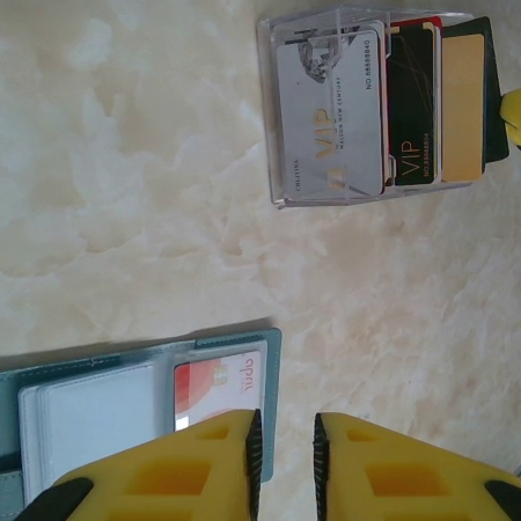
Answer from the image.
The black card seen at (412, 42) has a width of 2.7 centimeters.
